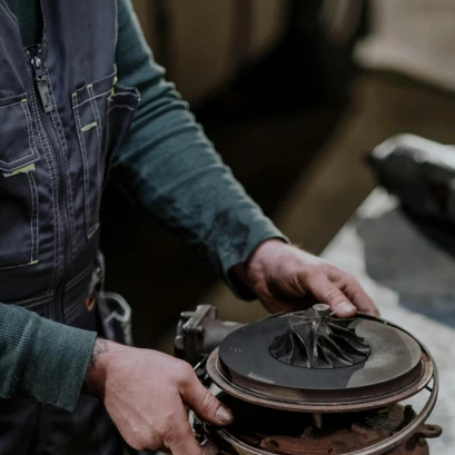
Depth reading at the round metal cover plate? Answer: It's roughly 1.28 meters from the lens.
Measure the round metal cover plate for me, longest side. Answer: Somewhere around 0.19 meters.
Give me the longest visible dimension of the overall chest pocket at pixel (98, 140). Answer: Probably 0.16 meters.
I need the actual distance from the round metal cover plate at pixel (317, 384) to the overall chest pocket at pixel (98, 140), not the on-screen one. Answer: Around 0.39 meters, point to point.
